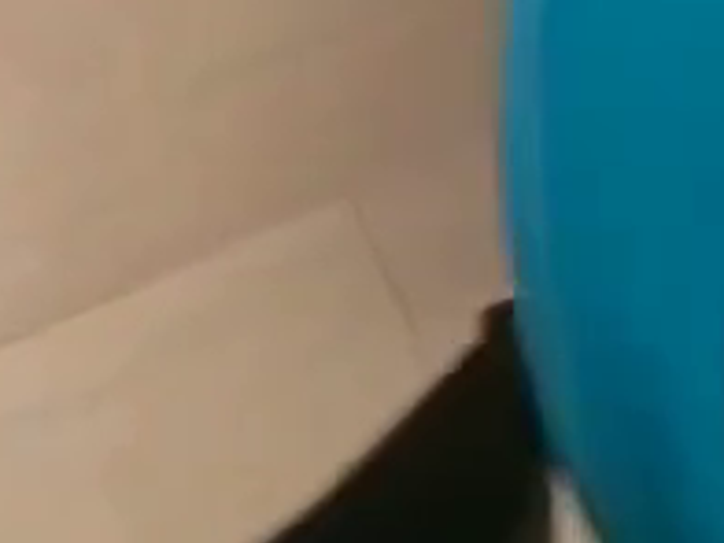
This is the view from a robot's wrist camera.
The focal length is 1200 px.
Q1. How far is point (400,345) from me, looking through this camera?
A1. 16.2 cm

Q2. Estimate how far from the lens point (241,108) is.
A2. 15.4 cm

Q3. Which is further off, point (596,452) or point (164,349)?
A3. point (164,349)

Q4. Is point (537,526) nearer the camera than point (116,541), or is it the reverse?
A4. point (537,526)

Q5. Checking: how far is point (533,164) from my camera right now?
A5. 8.5 cm

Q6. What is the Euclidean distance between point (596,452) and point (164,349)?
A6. 8.5 cm

